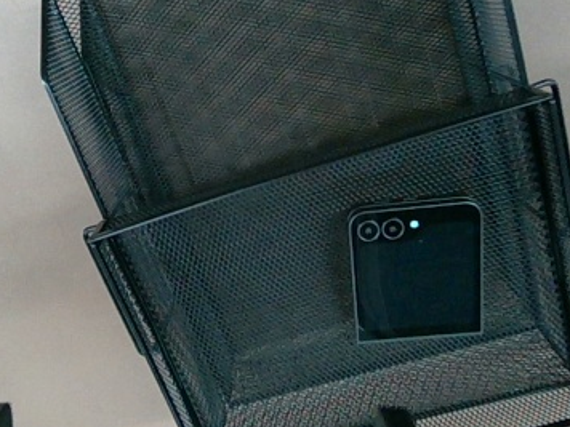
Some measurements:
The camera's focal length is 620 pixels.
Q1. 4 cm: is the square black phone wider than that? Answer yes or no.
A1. yes

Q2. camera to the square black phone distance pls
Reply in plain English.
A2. Maybe 34 cm.

